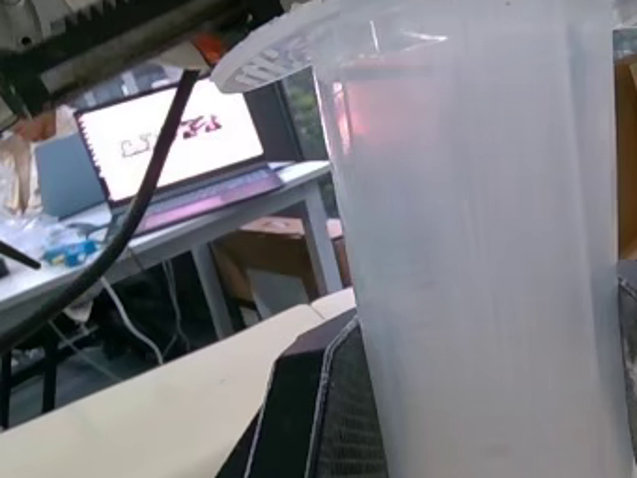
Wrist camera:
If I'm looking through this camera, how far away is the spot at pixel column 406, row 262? 8.4 centimeters
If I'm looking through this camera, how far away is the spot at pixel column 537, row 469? 8.4 centimeters
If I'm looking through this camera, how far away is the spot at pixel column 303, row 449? 7.1 centimeters
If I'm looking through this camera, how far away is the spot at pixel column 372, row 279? 8.7 centimeters
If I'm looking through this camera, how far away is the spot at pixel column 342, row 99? 8.5 centimeters
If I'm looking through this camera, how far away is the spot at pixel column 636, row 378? 8.0 centimeters
